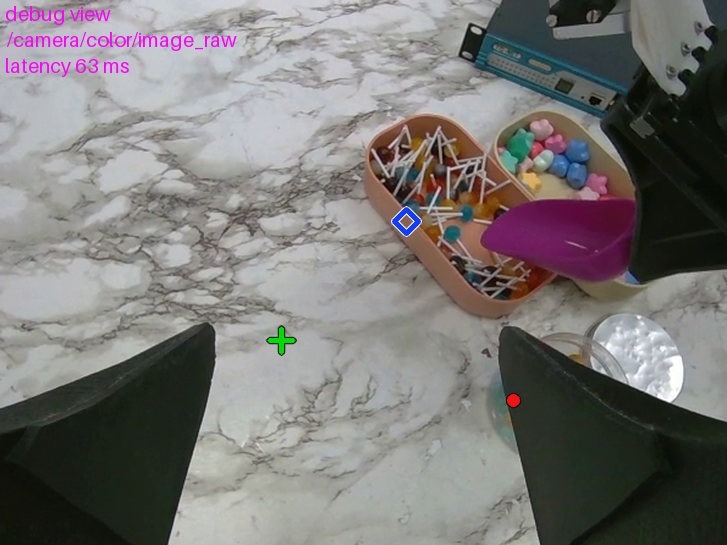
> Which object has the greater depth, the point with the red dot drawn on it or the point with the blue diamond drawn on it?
the point with the blue diamond drawn on it
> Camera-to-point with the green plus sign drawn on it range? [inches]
about 14.9 inches
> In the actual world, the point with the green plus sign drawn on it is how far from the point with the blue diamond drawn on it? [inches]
about 5.5 inches
